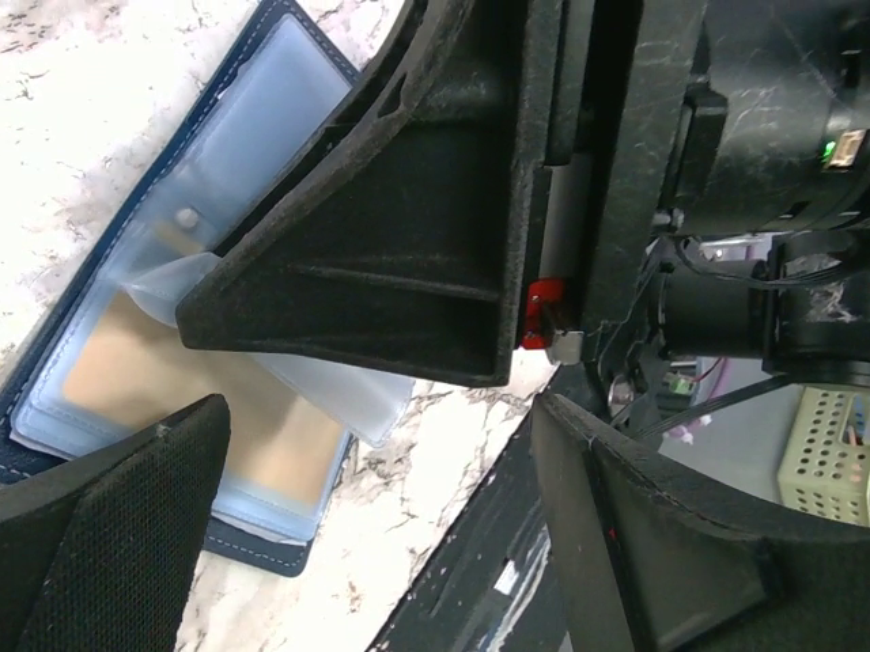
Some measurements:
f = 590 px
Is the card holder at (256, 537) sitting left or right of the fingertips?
Left.
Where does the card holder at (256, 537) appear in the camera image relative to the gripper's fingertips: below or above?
Below.
